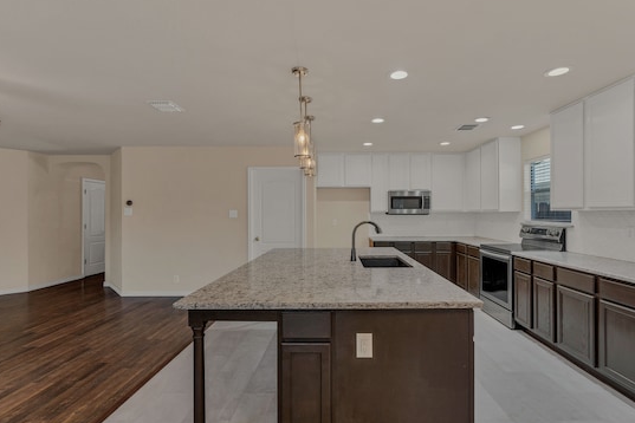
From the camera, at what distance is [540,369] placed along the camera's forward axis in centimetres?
284

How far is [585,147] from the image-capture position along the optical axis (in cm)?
294

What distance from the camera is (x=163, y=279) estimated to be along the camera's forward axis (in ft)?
18.2

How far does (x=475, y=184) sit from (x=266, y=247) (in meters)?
3.48

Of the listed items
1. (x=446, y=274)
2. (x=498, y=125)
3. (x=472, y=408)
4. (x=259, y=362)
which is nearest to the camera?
(x=472, y=408)

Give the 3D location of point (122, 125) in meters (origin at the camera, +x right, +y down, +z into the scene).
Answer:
(-2.29, -1.01, 4.15)

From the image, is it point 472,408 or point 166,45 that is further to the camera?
point 166,45

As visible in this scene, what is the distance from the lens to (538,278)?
3.27 meters

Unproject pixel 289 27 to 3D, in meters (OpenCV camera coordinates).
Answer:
(-0.15, -1.02, 1.91)

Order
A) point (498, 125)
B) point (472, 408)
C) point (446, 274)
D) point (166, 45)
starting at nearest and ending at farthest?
point (472, 408), point (166, 45), point (498, 125), point (446, 274)

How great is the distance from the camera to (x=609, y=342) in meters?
2.45

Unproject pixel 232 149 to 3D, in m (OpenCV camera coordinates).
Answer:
(-1.32, -0.98, 5.46)

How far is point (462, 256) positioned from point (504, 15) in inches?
157

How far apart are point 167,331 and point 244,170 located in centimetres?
253

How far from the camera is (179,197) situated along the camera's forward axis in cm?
552

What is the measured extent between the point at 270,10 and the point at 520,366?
3289mm

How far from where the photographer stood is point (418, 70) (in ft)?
8.06

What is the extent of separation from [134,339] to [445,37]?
13.1 feet

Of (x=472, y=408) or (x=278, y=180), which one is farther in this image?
(x=278, y=180)

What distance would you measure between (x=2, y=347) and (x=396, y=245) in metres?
4.82

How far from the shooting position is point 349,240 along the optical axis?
6.28 meters

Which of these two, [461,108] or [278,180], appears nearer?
[461,108]

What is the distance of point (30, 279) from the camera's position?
6.00 metres
